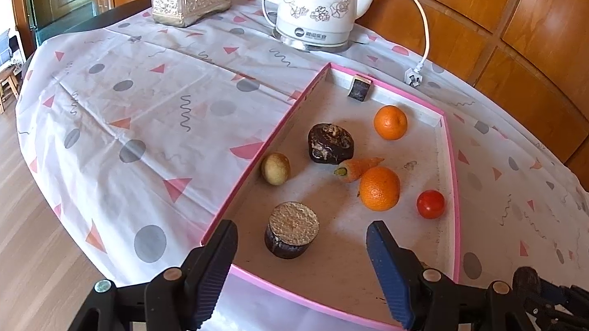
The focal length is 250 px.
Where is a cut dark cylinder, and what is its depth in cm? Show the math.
Pixel: (293, 226)
Opposite edges: (273, 254), (306, 206)
Apparent size = √((306 − 273)² + (254 − 206)²) = 58 px
Real size ≈ 4.2 cm
Depth = focal length × real size / apparent size = 250 × 4.2 / 58 = 18.1 cm
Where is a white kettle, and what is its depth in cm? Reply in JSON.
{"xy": [320, 3], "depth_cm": 36.1}
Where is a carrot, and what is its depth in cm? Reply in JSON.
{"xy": [349, 170], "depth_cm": 21.9}
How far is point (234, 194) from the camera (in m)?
0.18
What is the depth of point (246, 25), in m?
0.46
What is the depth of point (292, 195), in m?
0.21
